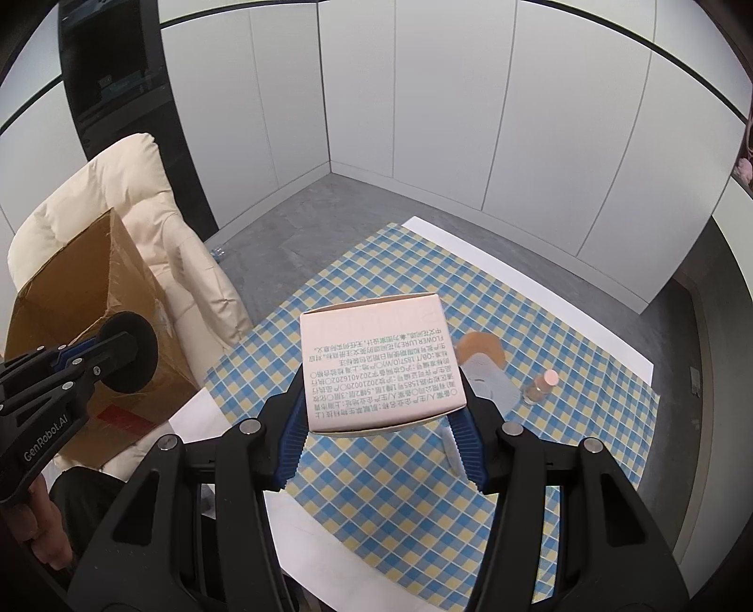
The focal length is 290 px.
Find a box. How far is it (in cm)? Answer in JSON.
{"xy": [380, 366], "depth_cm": 9.1}
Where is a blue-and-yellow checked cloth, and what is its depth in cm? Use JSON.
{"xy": [388, 494], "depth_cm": 25.7}
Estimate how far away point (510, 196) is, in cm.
105.0
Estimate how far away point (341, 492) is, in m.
0.258
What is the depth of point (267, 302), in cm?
100.7
